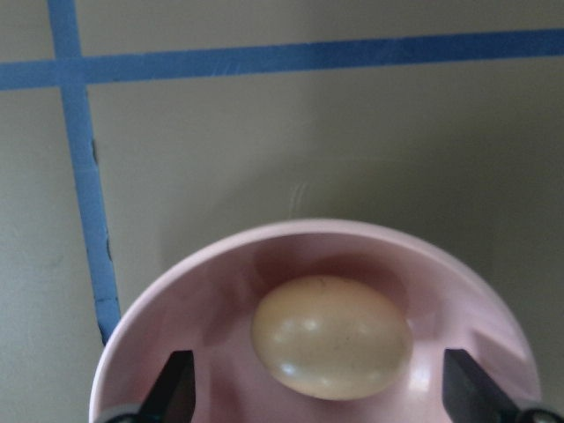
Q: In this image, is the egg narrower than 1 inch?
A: No.
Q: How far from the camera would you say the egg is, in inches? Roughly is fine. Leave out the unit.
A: 5
